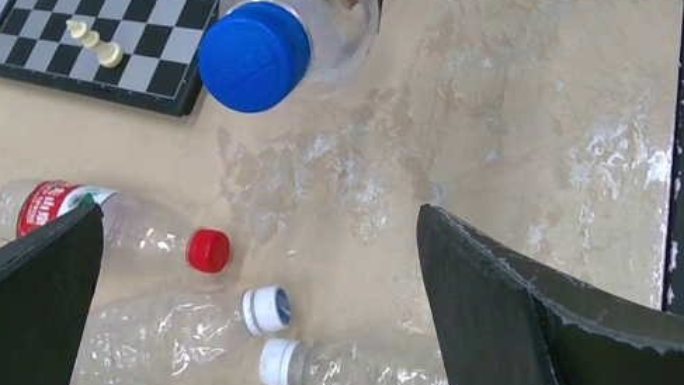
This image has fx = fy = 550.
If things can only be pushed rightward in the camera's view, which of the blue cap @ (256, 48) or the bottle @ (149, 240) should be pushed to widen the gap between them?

the blue cap

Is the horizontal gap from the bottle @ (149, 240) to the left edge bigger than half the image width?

no

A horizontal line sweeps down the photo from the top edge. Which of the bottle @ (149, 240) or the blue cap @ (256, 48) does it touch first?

the blue cap

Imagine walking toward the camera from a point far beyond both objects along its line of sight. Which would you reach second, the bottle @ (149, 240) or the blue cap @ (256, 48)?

the blue cap

